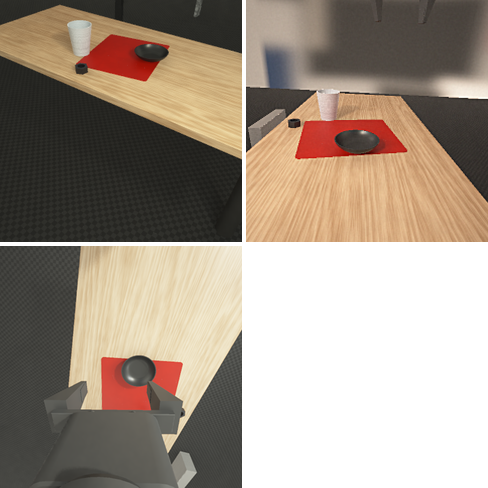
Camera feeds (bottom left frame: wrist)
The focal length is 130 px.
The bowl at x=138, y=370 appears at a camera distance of 48.2 cm.
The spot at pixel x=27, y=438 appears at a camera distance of 191.0 cm.
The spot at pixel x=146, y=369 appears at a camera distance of 47.8 cm.
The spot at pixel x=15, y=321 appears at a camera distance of 125.2 cm.
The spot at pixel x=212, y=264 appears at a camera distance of 35.0 cm.
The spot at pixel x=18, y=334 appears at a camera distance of 129.9 cm.
